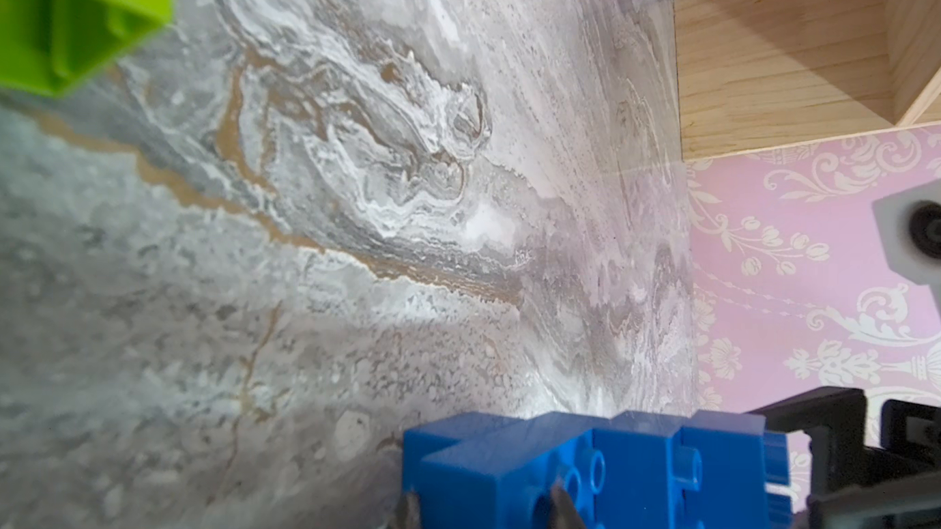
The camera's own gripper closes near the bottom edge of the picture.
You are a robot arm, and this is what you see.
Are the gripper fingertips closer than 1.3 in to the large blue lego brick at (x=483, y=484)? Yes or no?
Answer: yes
